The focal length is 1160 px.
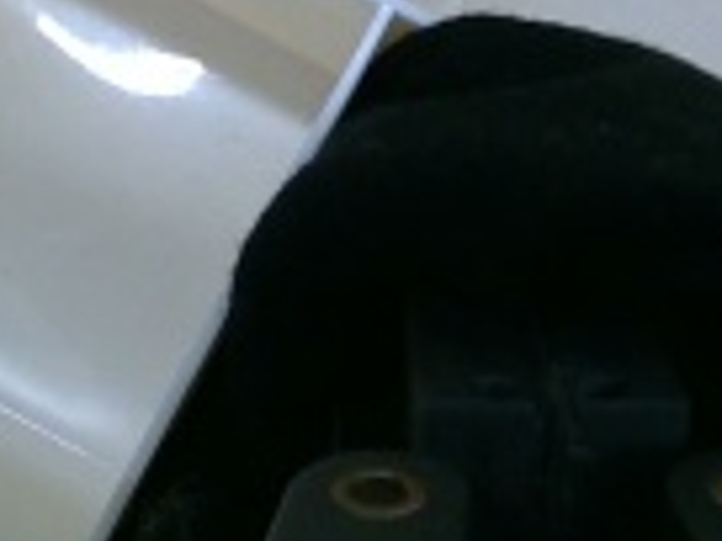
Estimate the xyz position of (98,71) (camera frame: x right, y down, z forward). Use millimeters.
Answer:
(-32, -24, 141)

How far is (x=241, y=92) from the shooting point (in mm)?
141

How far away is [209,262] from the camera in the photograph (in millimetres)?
142

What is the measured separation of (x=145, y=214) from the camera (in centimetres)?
14.2

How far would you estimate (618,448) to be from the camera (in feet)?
0.248

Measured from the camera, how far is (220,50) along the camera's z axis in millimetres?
141

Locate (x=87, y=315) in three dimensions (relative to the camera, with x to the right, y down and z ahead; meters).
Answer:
(-0.033, 0.005, 0.142)

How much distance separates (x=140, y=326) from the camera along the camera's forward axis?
0.465 feet

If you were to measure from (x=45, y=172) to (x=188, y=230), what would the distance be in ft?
0.062

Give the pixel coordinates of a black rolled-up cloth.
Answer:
[655, 236]

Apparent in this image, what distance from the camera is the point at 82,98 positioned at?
14.1 cm

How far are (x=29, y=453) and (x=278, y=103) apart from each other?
0.052 meters

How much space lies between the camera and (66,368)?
0.142 m
